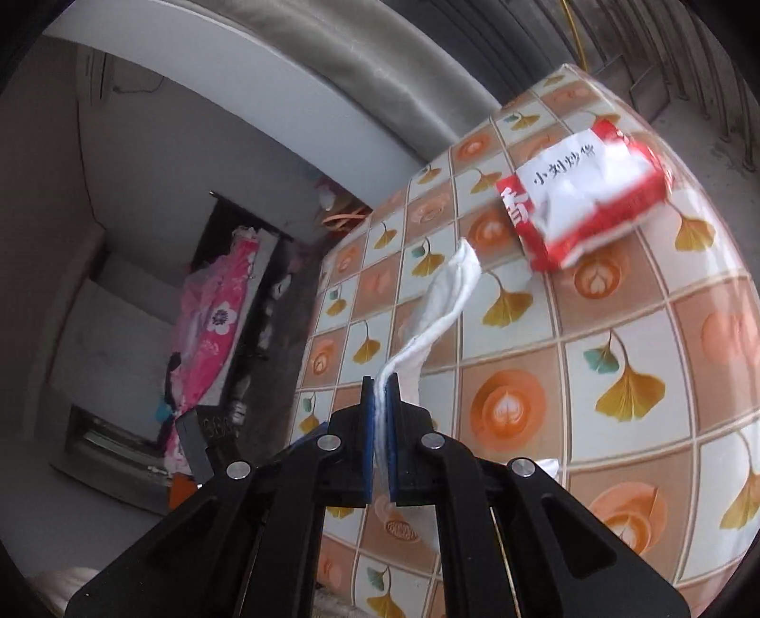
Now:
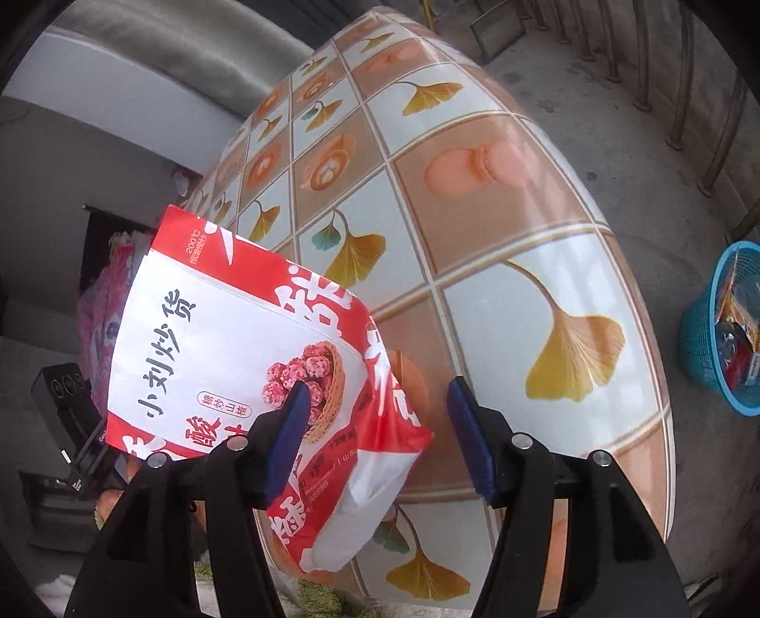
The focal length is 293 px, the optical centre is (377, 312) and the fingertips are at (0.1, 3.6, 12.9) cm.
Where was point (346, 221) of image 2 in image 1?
[625, 350]
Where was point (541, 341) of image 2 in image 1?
[737, 491]
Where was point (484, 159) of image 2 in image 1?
[739, 330]
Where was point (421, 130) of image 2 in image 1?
[695, 275]
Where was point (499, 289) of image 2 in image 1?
[729, 451]
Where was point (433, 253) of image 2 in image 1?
[700, 411]
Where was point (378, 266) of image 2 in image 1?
[655, 409]
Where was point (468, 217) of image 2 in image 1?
[726, 386]
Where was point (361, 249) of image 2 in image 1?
[640, 387]
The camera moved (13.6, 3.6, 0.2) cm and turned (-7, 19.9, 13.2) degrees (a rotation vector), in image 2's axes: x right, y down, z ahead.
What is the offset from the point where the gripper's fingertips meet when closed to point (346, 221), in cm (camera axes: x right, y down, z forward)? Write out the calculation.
Same point in image 1: (625, 350)
Lens distortion: too large to triangulate
Estimated depth ≈ 19.9 cm
Right of the camera ≈ -2.2 cm
Down from the camera ≈ -6.4 cm
From the fingertips = (right, down, depth) - fingertips = (-2.2, -6.4, 19.9) - (0.1, 3.6, 12.9) = (-2.3, -10.0, 7.0) cm
Would the fingertips close on that exact spot? no
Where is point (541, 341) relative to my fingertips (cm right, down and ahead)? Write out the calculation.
Same point in image 1: (737, 491)
Lens distortion: too large to triangulate
Estimated depth ≈ 11.0 cm
Right of the camera ≈ 6.9 cm
Down from the camera ≈ 1.2 cm
From the fingertips = (right, down, depth) - fingertips = (6.9, 1.2, 11.0) - (0.1, 3.6, 12.9) = (6.8, -2.4, -1.9) cm
Would the fingertips close on that exact spot? no
